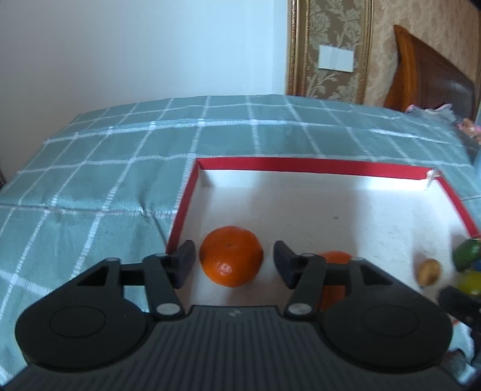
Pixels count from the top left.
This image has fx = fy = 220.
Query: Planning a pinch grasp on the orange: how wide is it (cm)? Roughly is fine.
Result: I'd say 4cm.
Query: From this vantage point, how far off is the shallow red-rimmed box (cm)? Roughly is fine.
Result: Close to 23cm.
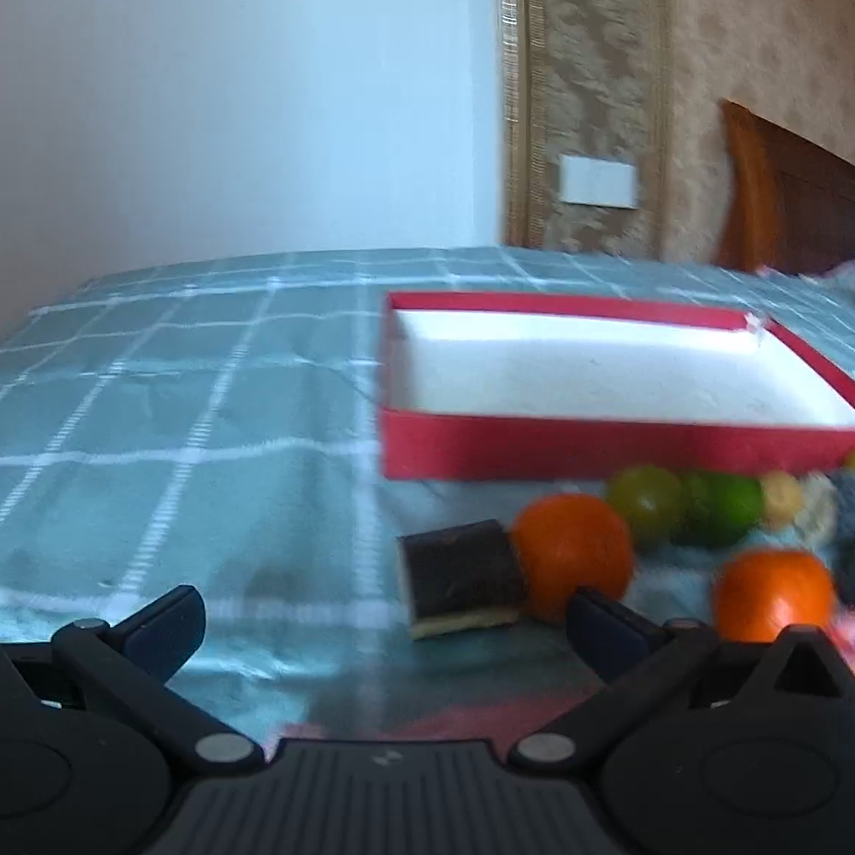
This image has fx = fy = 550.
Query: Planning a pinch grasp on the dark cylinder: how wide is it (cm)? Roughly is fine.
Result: I'd say 3cm.
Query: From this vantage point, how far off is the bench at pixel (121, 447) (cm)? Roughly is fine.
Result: Close to 27cm.
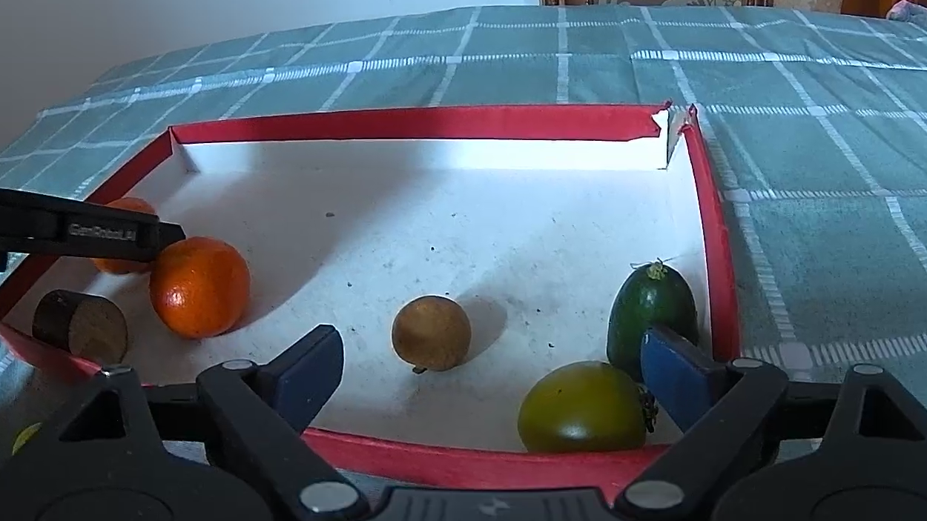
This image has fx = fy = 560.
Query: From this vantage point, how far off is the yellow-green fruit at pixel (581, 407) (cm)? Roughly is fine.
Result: Close to 14cm.
